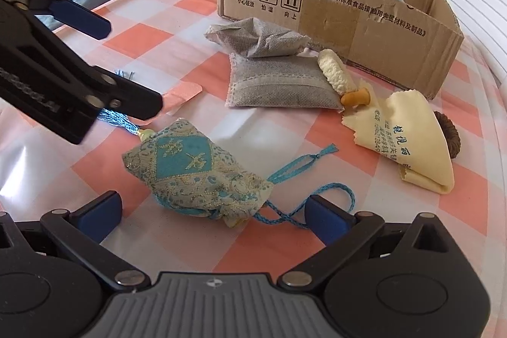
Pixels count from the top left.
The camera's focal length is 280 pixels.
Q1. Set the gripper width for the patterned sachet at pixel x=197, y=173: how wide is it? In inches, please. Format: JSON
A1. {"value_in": 1.6}

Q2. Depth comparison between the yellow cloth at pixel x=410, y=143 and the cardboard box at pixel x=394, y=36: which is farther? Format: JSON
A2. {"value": "cardboard box"}

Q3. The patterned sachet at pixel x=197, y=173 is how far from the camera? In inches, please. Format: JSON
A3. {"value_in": 5.5}

